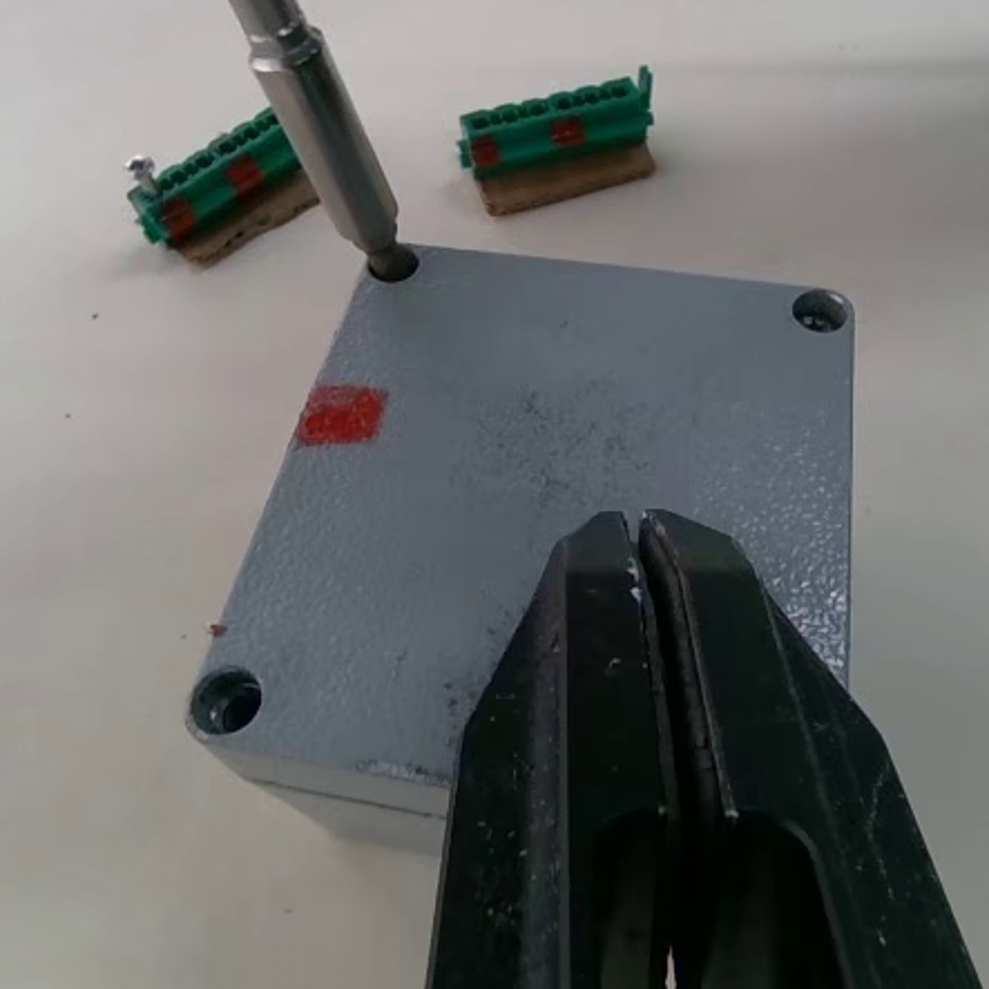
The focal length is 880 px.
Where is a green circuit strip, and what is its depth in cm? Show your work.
Location: (561, 126)
Edge pixels: (460, 151), (651, 102)
Span in pixels = √((651 − 460)² + (151 − 102)²) = 197 px
Physical span ≈ 4.6 cm
Distance from the camera = focal length × physical span / span in pixels = 880 × 4.6 / 197 = 20.5 cm
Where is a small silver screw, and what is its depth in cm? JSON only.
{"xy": [139, 166], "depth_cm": 18.4}
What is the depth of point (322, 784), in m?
0.098
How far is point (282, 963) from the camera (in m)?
0.123
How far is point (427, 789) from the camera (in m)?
0.089
